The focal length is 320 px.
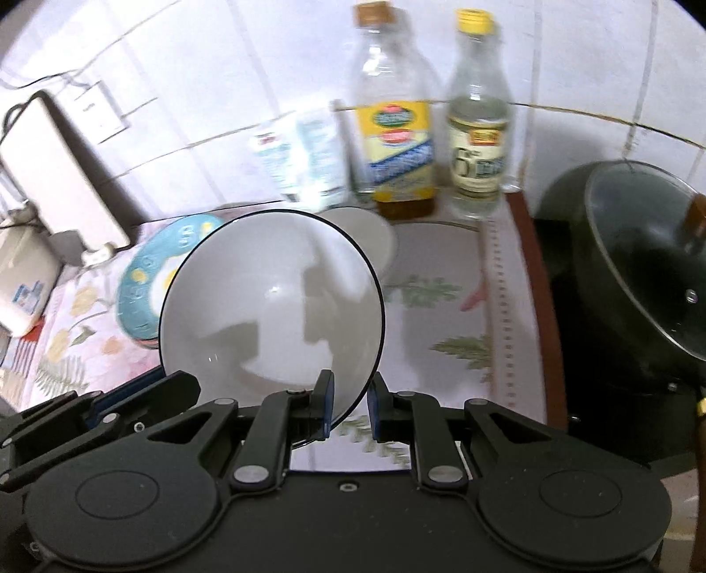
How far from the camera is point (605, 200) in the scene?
0.230 meters

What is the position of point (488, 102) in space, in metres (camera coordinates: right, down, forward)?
(0.136, -0.195, 0.251)

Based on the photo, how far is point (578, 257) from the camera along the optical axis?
26.4cm

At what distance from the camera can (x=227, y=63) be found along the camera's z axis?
0.930ft

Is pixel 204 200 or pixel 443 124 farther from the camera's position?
pixel 204 200

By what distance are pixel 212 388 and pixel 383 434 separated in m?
0.102

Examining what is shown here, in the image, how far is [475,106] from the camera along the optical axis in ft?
0.847

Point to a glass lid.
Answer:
(640, 260)

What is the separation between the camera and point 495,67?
0.225 metres

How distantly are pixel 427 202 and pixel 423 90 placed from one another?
14.1 centimetres

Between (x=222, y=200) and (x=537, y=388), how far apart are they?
50.9 cm

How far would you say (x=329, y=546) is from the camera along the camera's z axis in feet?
0.133

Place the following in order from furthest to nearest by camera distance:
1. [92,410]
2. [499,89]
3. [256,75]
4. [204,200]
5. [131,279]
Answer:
[204,200] > [131,279] > [256,75] > [499,89] > [92,410]

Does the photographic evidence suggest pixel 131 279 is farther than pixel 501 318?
Yes

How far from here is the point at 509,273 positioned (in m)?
0.328

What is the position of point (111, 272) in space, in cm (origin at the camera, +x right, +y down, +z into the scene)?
(-44.5, -6.2, 50.5)

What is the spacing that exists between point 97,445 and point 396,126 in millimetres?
334

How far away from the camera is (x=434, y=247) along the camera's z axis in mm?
367
